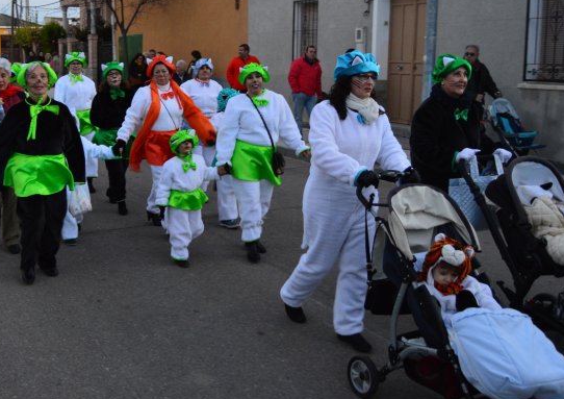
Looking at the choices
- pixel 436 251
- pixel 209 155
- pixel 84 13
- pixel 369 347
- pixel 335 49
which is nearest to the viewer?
pixel 436 251

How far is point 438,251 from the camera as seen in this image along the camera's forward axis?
3.84 meters

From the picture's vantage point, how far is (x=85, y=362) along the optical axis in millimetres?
4629

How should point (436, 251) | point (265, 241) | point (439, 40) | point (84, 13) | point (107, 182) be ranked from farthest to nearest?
point (84, 13) → point (439, 40) → point (107, 182) → point (265, 241) → point (436, 251)

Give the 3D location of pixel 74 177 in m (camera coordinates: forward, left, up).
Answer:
(6.56, 1.81, 0.19)

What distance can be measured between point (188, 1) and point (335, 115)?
20.8 m

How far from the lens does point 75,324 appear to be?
17.3ft

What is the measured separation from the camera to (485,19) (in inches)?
500

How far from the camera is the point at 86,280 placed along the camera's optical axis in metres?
6.30

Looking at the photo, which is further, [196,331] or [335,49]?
[335,49]

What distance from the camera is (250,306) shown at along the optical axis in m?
5.67

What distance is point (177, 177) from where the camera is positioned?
22.3 feet

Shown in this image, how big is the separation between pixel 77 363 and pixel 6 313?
3.88 feet

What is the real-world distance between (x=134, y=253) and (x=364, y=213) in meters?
3.05

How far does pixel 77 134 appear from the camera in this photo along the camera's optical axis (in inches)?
259

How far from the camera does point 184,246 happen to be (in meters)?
6.73

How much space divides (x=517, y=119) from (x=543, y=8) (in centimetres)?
187

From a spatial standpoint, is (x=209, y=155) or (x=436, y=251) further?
(x=209, y=155)

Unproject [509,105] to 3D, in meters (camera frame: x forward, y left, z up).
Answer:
(11.54, -3.46, 1.42)

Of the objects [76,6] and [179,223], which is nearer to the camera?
[179,223]

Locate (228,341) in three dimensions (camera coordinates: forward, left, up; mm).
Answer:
(4992, 354, -933)

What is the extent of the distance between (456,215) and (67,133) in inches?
143

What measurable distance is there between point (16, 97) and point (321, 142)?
4.06 m
